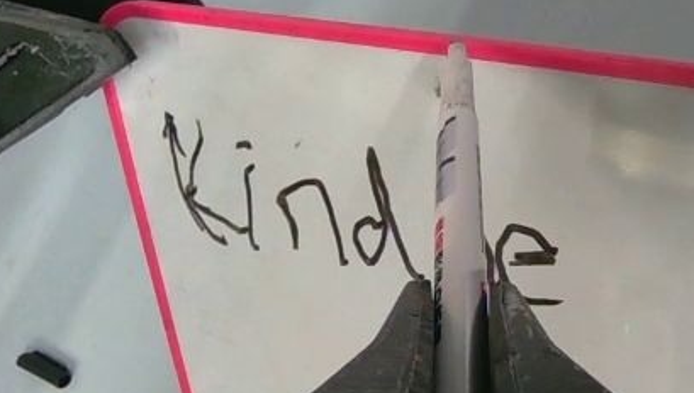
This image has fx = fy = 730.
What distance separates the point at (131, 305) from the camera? About 53.2 centimetres.
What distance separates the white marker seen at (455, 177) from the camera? About 15.9 centimetres.
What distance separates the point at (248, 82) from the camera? About 25.8 centimetres.
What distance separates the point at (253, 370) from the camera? About 32.7 centimetres.
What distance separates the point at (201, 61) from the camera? About 26.6 centimetres.
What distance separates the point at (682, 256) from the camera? About 20.2 centimetres.
